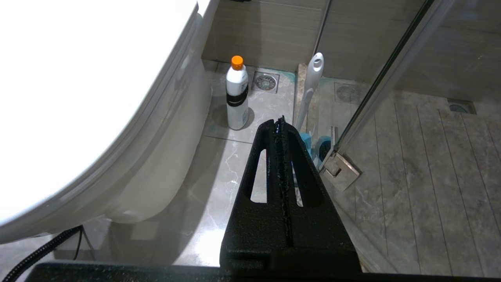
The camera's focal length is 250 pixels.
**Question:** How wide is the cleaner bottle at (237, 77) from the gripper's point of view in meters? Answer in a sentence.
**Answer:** Side to side, the width of the cleaner bottle at (237, 77) is about 0.058 metres.

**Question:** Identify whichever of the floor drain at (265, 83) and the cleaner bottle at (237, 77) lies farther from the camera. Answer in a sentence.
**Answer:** Seen from the camera, of the floor drain at (265, 83) and the cleaner bottle at (237, 77) the further one is the floor drain.

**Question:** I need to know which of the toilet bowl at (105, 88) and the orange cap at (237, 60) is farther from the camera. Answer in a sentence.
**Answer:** In this photo, of the toilet bowl at (105, 88) and the orange cap at (237, 60), the more distant one is the orange cap.

